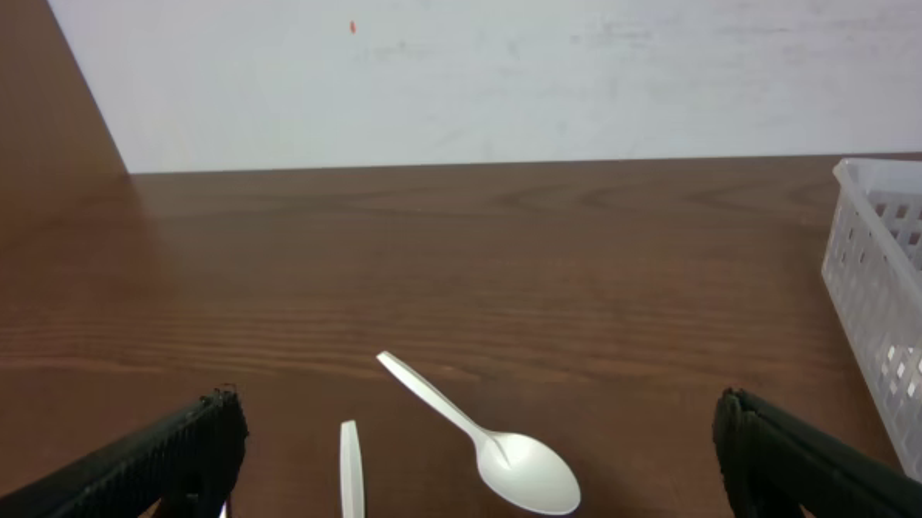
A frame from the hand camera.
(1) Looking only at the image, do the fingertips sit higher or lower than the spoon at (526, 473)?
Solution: The fingertips are higher in the image.
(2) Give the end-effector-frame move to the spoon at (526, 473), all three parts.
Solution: 2.7 centimeters right, 14.8 centimeters down and 10.7 centimeters forward, relative to the hand.
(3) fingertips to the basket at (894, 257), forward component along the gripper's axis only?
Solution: Close to 15.7 centimeters.
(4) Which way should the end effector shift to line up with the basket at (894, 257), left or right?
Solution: It's right for the basket at (894, 257).
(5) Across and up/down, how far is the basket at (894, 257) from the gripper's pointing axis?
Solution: Aligning the claw with the basket at (894, 257) in gripper coordinates takes 21.8 centimeters right and 4.9 centimeters down.
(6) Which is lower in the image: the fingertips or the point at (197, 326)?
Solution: In the image, the fingertips appear lower than the point at (197, 326).
